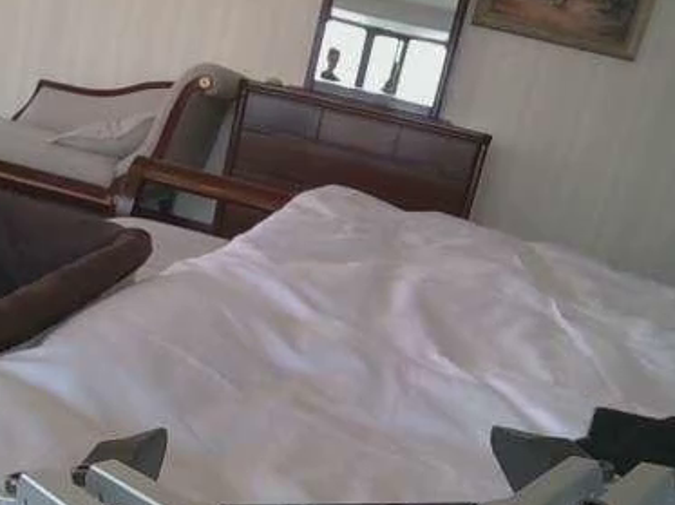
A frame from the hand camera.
Question: If you measured straight from the point at 465,467 to the point at 406,243 with a ruler, what would you get? [feet] Roughly is fine.
Answer: 3 feet

Question: what is distance of the point at 632,238 to the camera
[feet] Roughly is fine.
Answer: 12 feet

Question: Where along the depth axis is the point at 587,232, counting from the camera? [feet] Roughly is fine.
Answer: 12 feet

